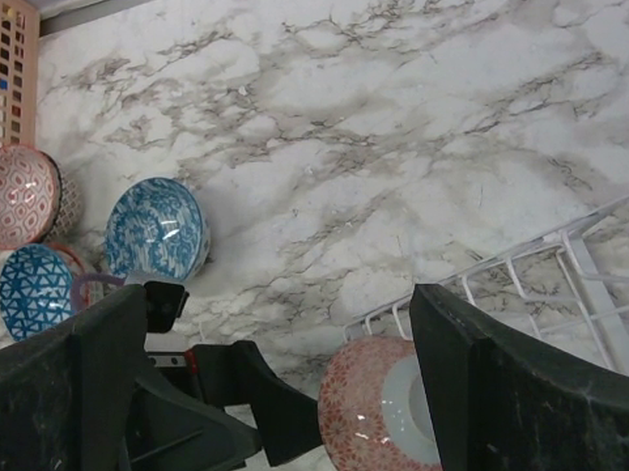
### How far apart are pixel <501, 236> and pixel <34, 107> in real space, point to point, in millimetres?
Roughly 600 millimetres in a straight line.

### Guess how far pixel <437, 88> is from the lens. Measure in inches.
Depth: 18.9 inches.

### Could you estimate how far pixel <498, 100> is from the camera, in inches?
Close to 18.1 inches.

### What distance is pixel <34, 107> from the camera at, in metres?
The camera is 0.666 metres from pixel <34, 107>.

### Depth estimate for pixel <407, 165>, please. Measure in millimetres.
482 millimetres, roughly.

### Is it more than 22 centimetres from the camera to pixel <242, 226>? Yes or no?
yes

